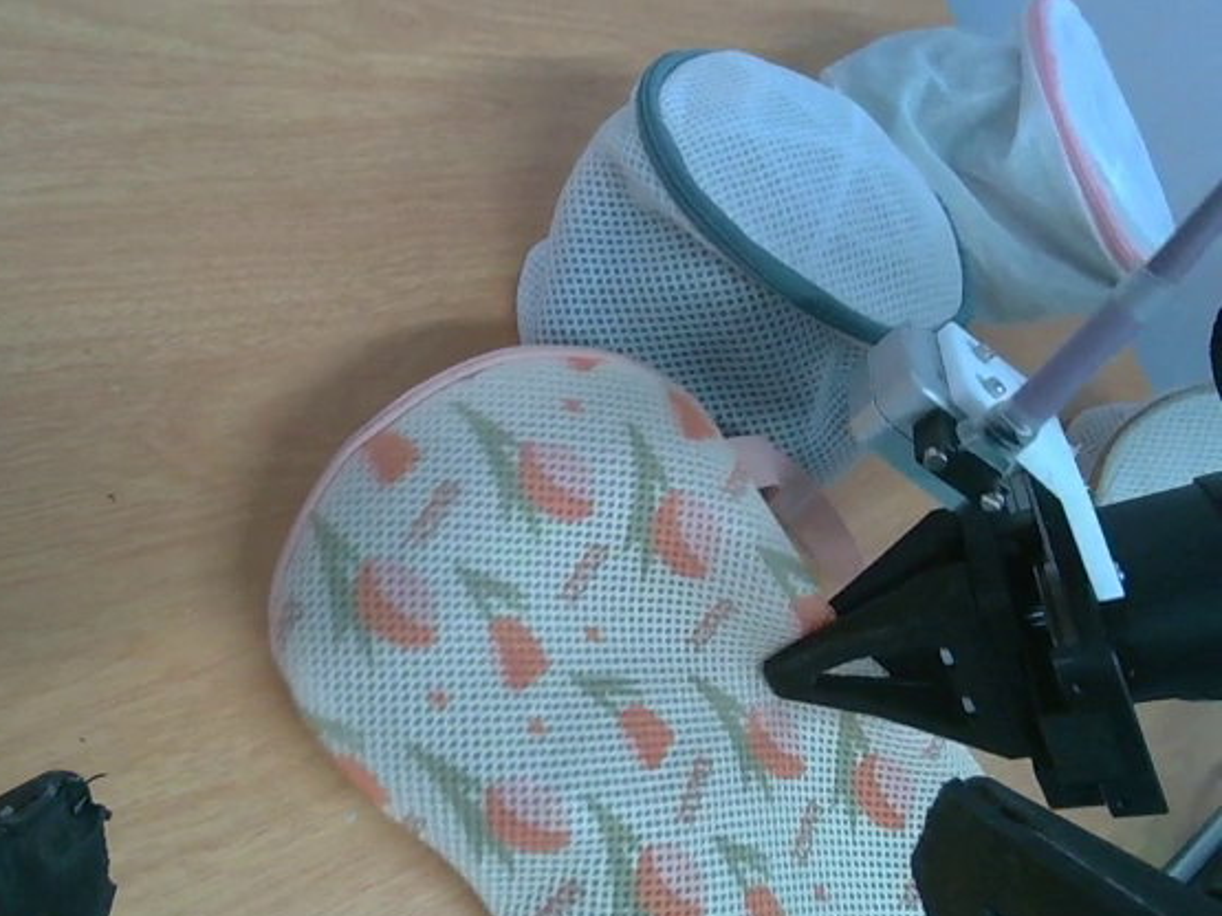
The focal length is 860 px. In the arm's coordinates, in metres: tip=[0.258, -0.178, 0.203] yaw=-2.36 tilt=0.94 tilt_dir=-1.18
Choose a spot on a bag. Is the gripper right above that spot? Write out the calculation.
Bag: pixel (745, 236)
Where the gripper would land: (214, 851)
Gap right in the picture ~ 0.132 m
Gap up in the picture ~ 0.201 m
Picture right, in the arm's axes = (cos(yaw), sin(yaw)) = (cos(-2.36), sin(-2.36)) = (-0.710, -0.704)
Picture up, in the arm's axes = (-sin(yaw), cos(yaw)) = (0.704, -0.710)
Move = gap right * picture right + gap up * picture up = 0.132 * (-0.710, -0.704) + 0.201 * (0.704, -0.710) = (0.048, -0.236) m
Goal = tip + move = (0.258, -0.178) + (0.048, -0.236) = (0.306, -0.414) m
Distance to move = sqrt(0.048**2 + (-0.236)**2) = 0.241 m
Lined up (within 0.02 m)? 0.241 >= 0.02, so no
